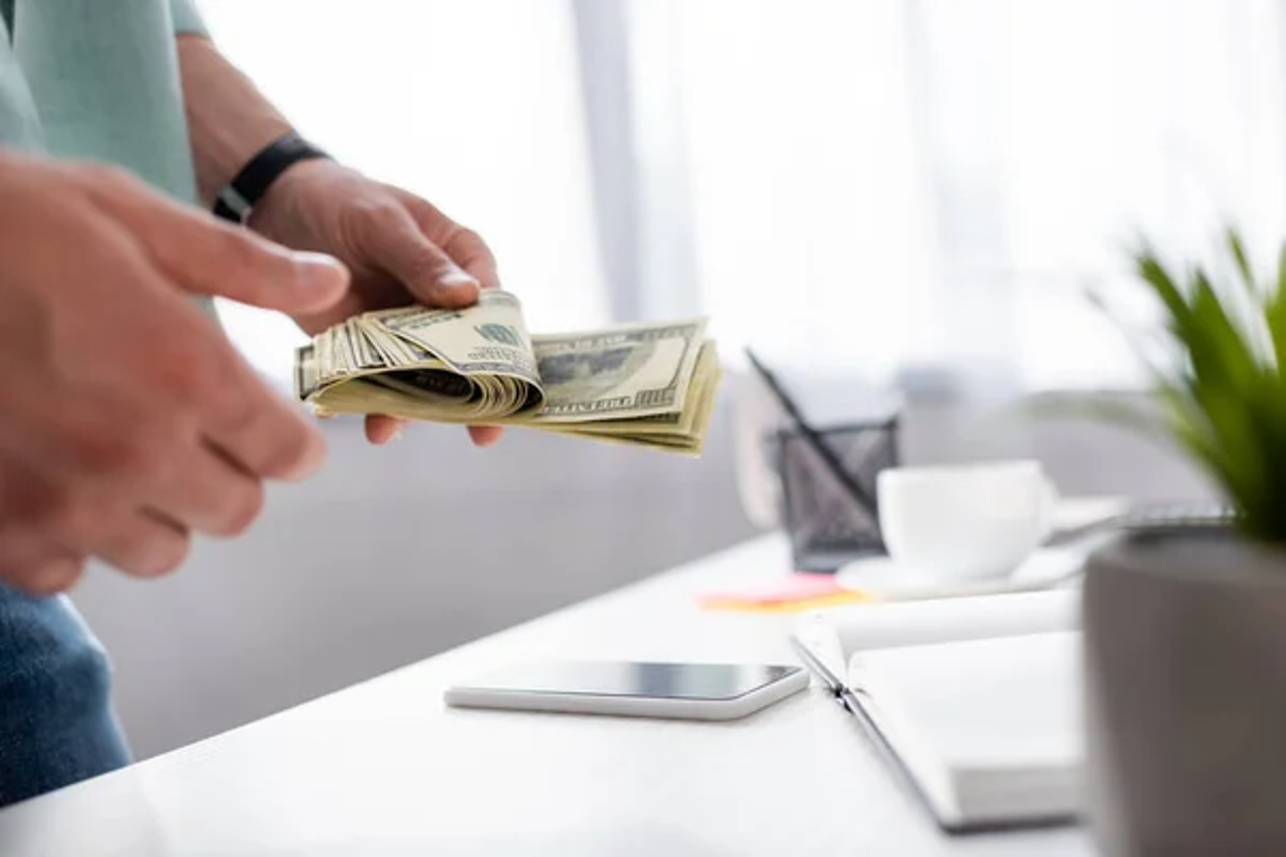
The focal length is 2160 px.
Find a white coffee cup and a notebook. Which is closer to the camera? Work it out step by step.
White coffee cup: pixel (965, 517), depth ≈ 115.0 cm
Notebook: pixel (965, 699), depth ≈ 77.6 cm
Compare the depths: 77.6 < 115.0
Closer: notebook
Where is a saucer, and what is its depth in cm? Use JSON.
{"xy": [944, 588], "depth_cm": 112.7}
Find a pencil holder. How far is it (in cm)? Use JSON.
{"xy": [826, 493], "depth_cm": 133.4}
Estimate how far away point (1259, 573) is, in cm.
66.7
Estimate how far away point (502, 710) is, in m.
0.930
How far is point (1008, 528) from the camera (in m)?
1.153
